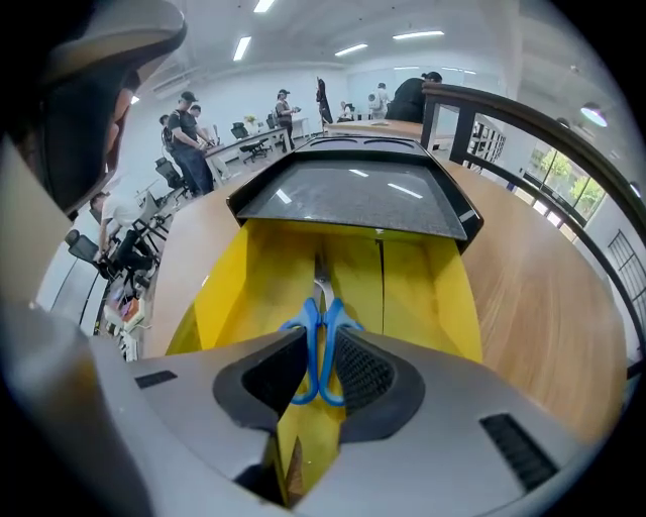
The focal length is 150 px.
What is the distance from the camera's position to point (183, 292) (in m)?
0.166

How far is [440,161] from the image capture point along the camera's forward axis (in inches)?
14.84

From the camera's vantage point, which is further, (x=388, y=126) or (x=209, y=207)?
(x=388, y=126)

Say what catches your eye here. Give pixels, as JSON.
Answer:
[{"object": "yellow box", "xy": [414, 293]}]

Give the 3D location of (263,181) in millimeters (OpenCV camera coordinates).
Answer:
(-71, -89, 163)

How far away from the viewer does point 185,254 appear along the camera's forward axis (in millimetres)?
214

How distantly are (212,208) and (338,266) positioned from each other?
336mm

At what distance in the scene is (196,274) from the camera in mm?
183

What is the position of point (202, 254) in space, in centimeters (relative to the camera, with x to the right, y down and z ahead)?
(-19.4, -0.3, 20.7)

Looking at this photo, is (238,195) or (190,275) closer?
(238,195)

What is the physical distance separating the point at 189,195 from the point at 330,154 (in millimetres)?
4252

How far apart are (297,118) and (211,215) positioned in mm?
5490

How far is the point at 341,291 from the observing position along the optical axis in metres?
0.144

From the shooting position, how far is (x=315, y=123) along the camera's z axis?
13.437 ft

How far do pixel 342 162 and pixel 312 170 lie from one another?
0.046 metres

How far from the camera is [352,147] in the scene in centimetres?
19.0

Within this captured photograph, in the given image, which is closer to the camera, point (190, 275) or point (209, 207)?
point (190, 275)

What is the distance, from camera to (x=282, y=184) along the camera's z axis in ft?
0.535
